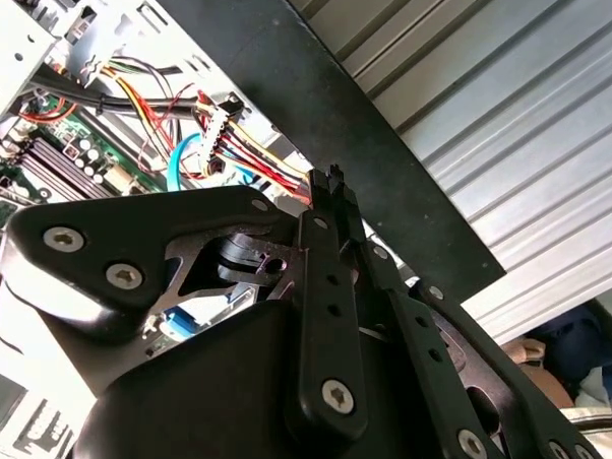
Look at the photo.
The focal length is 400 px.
Which is more close to camera, the surface at [332, 162] or the surface at [554, 220]?
1. the surface at [332, 162]
2. the surface at [554, 220]
1

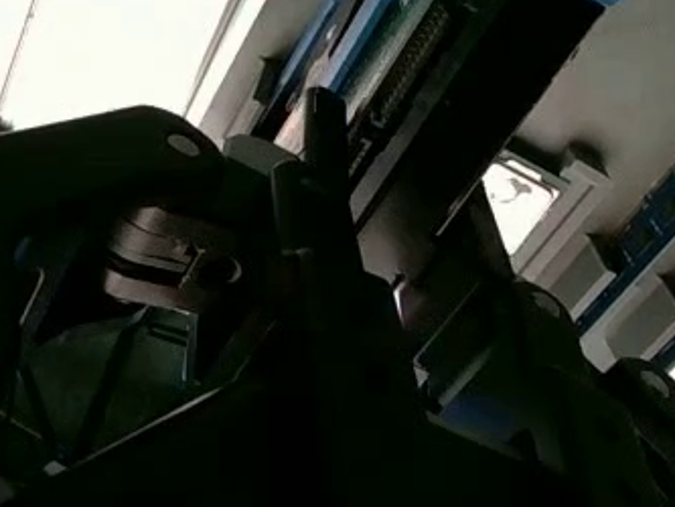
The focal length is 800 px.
Which is more close to camera, the surface at [570, 252] or the surface at [382, 435]?
1. the surface at [382, 435]
2. the surface at [570, 252]
1

